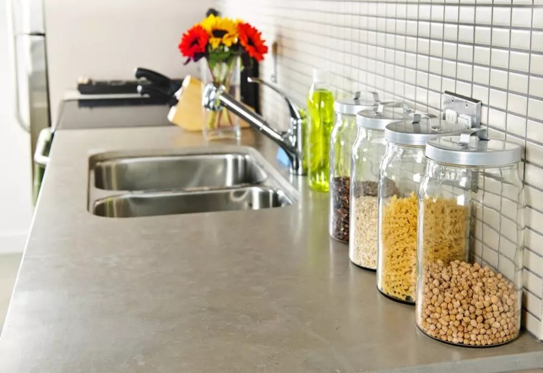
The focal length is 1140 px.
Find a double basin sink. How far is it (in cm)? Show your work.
Location: (184, 183)
Opposite edges: (90, 183), (286, 181)
Size in pixels = sqrt((286 - 90)^2 + (183 - 181)^2) = 196 px
True size ≈ 46.1 cm
Depth = focal length * true size / size in pixels = 1140 * 46.1 / 196 = 268.1 cm
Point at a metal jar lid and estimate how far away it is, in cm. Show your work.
Location: (473, 150)
Opposite edges: (426, 147), (521, 152)
Size in pixels = sqrt((521 - 426)^2 + (152 - 147)^2) = 95 px
True size ≈ 13.5 cm
Depth = focal length * true size / size in pixels = 1140 * 13.5 / 95 = 162.0 cm
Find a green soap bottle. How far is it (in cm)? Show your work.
Location: (319, 131)
Opposite edges: (317, 190), (320, 71)
Size in pixels = sqrt((320 - 317)^2 + (190 - 71)^2) = 119 px
True size ≈ 24.4 cm
Depth = focal length * true size / size in pixels = 1140 * 24.4 / 119 = 233.7 cm
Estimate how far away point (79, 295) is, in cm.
179.4
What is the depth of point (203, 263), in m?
1.906
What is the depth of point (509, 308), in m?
1.627
